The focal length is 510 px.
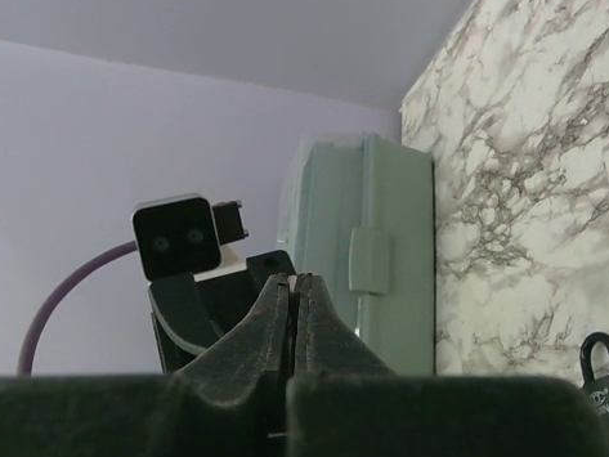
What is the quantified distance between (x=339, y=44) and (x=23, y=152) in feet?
1.87

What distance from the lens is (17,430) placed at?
33 millimetres

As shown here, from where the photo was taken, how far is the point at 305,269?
2.281ft

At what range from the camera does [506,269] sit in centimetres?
56.1

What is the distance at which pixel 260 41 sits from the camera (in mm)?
881

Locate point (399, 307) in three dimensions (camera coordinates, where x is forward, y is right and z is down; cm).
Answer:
(69.2, 13.1, 10.8)

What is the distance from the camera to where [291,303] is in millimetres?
118

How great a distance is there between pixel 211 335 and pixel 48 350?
2.266 ft

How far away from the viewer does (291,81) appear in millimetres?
987

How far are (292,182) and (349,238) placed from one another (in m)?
0.16

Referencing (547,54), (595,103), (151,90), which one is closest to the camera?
(595,103)

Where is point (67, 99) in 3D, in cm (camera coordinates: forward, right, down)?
(90.7, -42.3, -23.0)

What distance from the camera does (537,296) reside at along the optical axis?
1.642ft

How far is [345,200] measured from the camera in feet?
2.41

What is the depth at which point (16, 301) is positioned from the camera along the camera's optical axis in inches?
31.20

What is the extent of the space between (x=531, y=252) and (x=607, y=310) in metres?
0.12

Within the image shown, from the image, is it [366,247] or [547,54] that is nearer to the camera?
[547,54]

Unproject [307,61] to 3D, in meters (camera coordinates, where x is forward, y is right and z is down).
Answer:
(0.924, 0.005, -0.308)

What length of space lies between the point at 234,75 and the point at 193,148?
17.1 centimetres

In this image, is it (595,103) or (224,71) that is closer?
(595,103)

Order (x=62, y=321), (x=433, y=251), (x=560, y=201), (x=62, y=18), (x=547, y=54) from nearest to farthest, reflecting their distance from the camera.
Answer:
(x=560, y=201) → (x=547, y=54) → (x=433, y=251) → (x=62, y=321) → (x=62, y=18)

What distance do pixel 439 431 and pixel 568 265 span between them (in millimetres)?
492

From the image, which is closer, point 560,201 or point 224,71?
point 560,201
